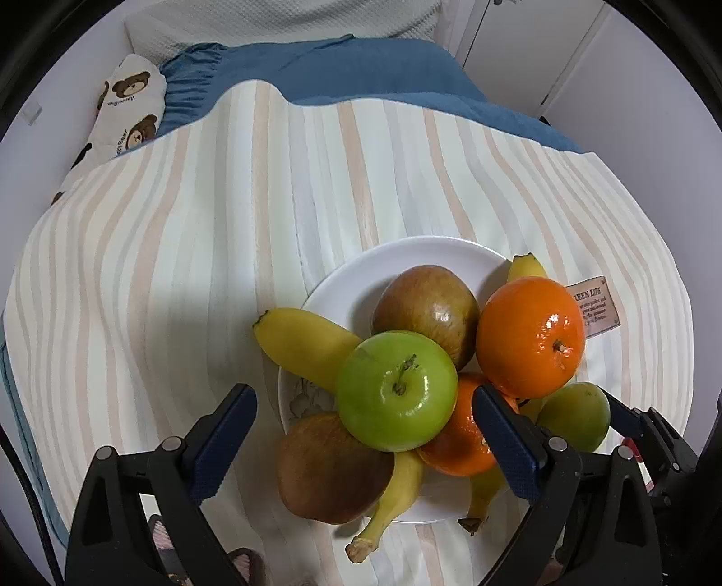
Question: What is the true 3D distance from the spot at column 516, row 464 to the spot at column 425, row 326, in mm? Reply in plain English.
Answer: Best guess: 79 mm.

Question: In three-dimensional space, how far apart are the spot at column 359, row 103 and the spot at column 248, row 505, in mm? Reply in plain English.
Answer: Best guess: 315 mm.

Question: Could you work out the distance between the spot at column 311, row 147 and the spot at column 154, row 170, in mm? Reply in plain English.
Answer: Around 139 mm, point to point.

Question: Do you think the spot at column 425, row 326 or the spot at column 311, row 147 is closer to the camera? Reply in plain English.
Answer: I'd say the spot at column 425, row 326.

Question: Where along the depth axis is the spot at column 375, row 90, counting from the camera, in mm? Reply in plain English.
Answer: It's roughly 679 mm from the lens.

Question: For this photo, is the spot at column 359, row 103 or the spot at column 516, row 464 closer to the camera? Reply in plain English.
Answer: It looks like the spot at column 516, row 464 is nearer.

